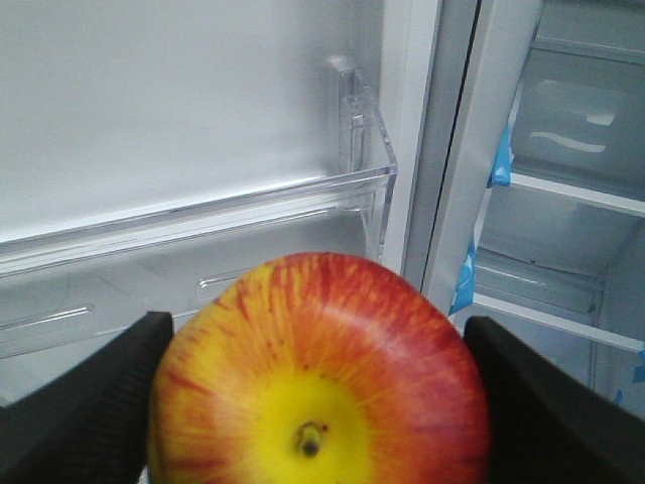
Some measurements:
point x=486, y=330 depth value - 105 millimetres
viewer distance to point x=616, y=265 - 1051 millimetres
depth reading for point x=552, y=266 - 1146 millimetres
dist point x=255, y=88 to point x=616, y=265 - 1027 millimetres
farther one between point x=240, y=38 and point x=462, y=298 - point x=462, y=298
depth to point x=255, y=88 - 275 millimetres
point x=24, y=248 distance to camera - 249 millimetres
